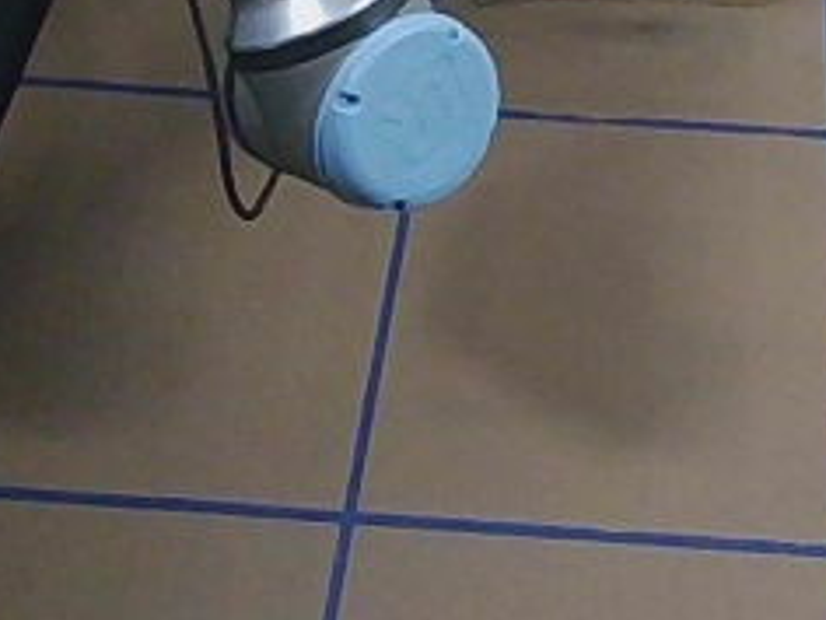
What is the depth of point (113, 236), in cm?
117.2
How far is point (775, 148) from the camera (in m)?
1.229
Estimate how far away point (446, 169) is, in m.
0.749
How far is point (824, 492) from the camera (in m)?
1.035
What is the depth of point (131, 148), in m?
1.225
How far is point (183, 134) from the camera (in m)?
1.234
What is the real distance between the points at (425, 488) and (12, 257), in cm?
44.0
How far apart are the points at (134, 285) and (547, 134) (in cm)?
39.7
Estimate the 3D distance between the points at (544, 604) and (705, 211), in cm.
38.2
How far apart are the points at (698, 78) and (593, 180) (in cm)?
16.3
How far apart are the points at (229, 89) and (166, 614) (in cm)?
43.8
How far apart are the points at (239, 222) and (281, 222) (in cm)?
3.9
